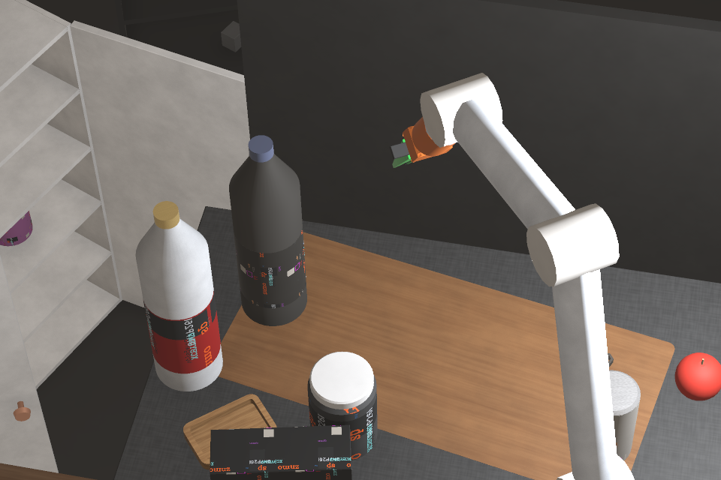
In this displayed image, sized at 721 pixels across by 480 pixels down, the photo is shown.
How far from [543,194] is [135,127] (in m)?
1.298

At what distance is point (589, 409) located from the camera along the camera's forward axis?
2.071 meters

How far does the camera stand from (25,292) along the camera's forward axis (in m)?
3.427

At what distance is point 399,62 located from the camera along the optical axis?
268.7 centimetres

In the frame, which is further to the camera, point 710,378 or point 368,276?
point 368,276

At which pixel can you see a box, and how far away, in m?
(282,454), 2.240 m

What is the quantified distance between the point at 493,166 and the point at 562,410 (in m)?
0.442

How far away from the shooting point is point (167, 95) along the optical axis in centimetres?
305.9

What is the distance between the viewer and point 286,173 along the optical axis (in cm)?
229.6

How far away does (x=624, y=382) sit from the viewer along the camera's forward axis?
7.416 ft

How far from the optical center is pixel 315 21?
265.7 cm

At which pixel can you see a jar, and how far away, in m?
[345,398], 2.243 m

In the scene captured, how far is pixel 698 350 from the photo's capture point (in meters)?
2.438

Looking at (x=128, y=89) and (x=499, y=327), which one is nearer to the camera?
(x=499, y=327)

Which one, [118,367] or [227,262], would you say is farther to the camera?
[118,367]

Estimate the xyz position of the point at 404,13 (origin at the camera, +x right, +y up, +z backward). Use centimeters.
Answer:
(6.1, 31.6, -260.9)

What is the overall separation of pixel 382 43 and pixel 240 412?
601 millimetres

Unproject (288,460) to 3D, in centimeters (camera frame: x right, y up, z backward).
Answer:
(-8.6, -26.4, -223.4)

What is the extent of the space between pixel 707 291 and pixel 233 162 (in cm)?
93.4
